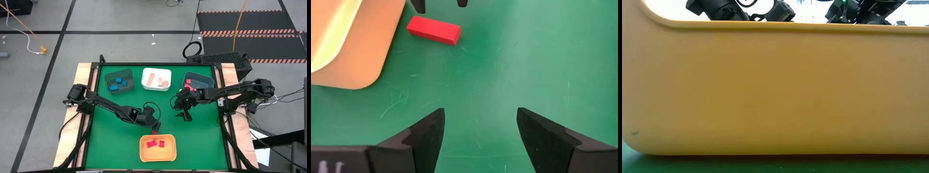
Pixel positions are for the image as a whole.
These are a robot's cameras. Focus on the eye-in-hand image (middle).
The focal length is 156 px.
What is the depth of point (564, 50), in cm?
20.0
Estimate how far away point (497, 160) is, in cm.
16.7
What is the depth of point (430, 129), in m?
0.075
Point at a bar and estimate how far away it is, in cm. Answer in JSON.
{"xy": [433, 29], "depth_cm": 21.9}
